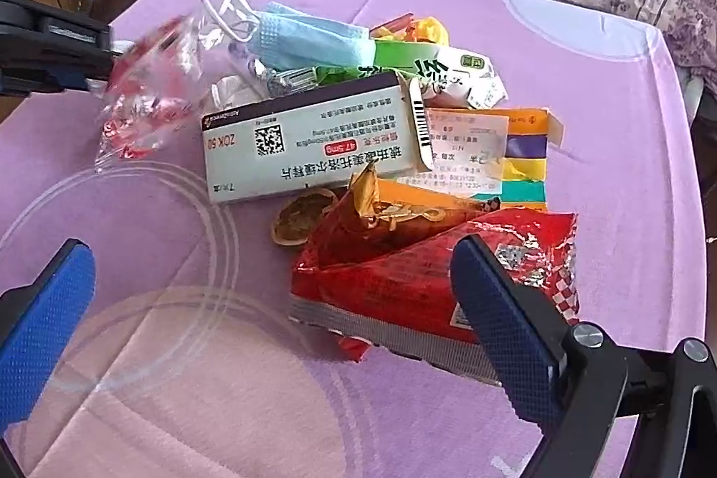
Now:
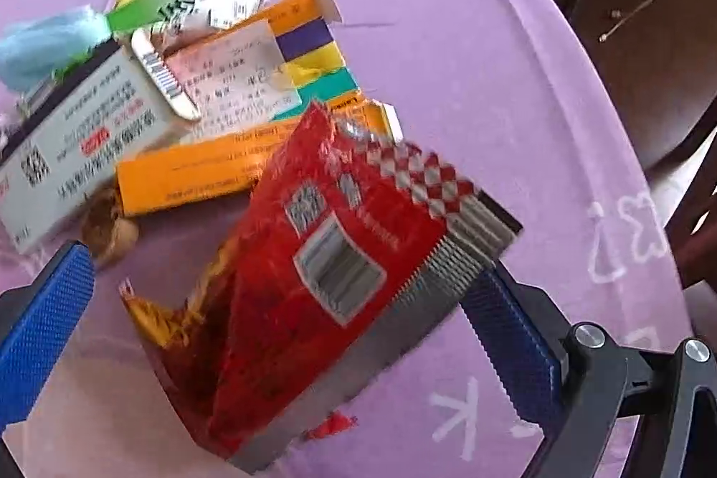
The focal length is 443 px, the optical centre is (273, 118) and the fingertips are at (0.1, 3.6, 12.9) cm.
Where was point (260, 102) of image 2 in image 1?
[472, 178]
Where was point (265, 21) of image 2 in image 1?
[506, 119]
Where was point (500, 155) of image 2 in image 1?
[621, 300]
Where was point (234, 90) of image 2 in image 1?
[457, 159]
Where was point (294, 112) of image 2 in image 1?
[490, 197]
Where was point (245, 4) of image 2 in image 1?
[494, 95]
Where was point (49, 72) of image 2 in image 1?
[309, 66]
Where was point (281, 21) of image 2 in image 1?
[517, 124]
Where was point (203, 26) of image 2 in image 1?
[460, 98]
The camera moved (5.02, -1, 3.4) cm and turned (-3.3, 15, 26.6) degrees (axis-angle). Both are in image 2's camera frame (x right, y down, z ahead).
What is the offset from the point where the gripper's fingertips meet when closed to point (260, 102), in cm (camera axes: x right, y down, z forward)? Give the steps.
In image 1: (472, 178)
Lens distortion: too large to triangulate
Depth ~ 18.6 cm
Right of the camera = (x - centre x) * depth / focal length = (260 - 273) * 18.6 / 443 = -0.5 cm
Down from the camera = (y - centre y) * depth / focal length = (102 - 118) * 18.6 / 443 = -0.7 cm
From the fingertips = (right, down, depth) - fingertips = (-0.5, -0.7, 18.6) - (0.1, 3.6, 12.9) = (-0.6, -4.3, 5.7) cm
Between the fingers? no
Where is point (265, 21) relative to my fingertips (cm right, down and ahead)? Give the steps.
In image 1: (506, 119)
Lens distortion: too large to triangulate
Depth ~ 17.9 cm
Right of the camera = (x - centre x) * depth / focal length = (265 - 273) * 17.9 / 443 = -0.3 cm
Down from the camera = (y - centre y) * depth / focal length = (21 - 118) * 17.9 / 443 = -3.9 cm
From the fingertips = (right, down, depth) - fingertips = (-0.3, -3.9, 17.9) - (0.1, 3.6, 12.9) = (-0.4, -7.5, 5.0) cm
Between the fingers? no
